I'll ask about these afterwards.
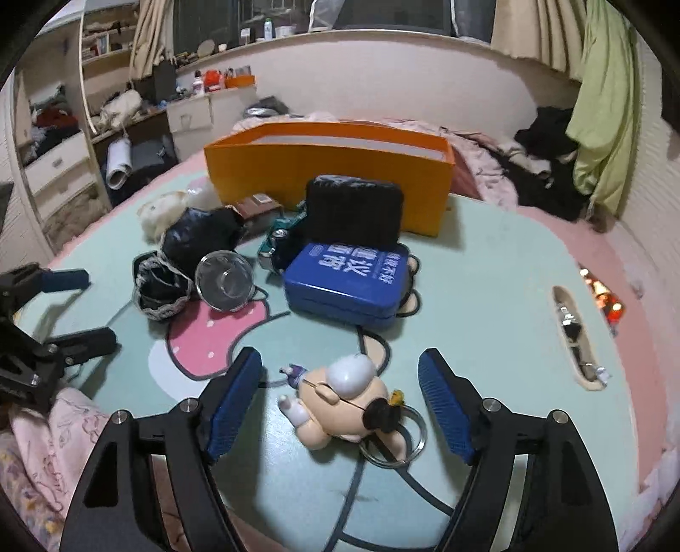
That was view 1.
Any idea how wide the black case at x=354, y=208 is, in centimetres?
Around 5.6 cm across.

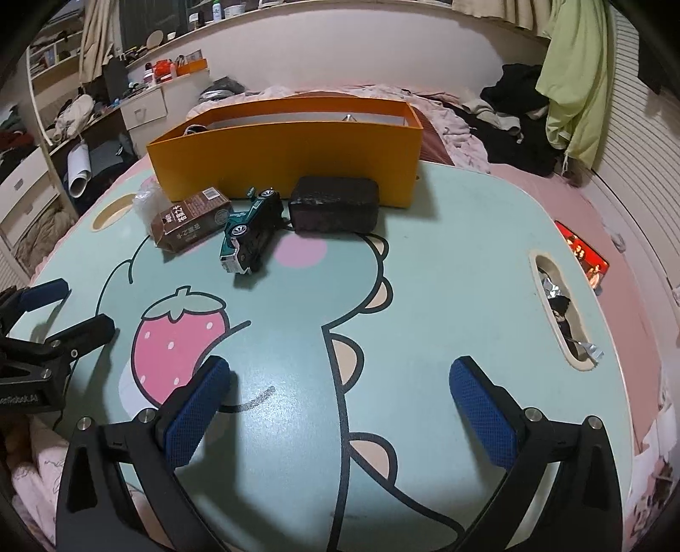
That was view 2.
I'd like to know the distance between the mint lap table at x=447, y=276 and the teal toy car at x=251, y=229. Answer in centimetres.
About 11.8 cm, straight-line.

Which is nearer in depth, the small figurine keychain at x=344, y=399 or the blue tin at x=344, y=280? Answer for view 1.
The small figurine keychain is closer.

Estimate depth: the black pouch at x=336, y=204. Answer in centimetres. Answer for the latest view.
15.6 cm or so.

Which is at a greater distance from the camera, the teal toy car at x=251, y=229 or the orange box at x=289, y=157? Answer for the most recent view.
The more distant is the orange box.

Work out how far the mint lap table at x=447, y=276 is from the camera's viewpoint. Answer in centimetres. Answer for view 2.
Estimated at 14.9 cm.

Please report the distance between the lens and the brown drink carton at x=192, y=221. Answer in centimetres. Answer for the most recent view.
Depth: 16.0 cm.

